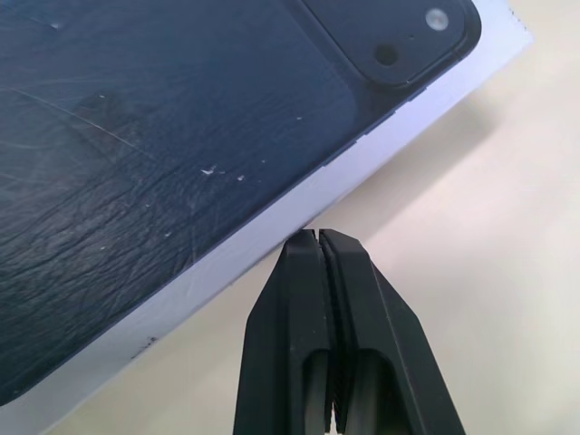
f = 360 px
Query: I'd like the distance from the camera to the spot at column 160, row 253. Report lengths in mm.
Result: Around 83 mm
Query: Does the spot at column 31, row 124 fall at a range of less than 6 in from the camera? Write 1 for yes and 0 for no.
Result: 1
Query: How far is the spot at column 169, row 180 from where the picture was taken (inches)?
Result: Around 3.4 in
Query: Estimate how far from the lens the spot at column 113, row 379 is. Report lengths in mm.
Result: Around 73 mm
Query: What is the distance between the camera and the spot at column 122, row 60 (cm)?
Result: Around 8.8 cm
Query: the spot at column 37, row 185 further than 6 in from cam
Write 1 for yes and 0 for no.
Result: 0
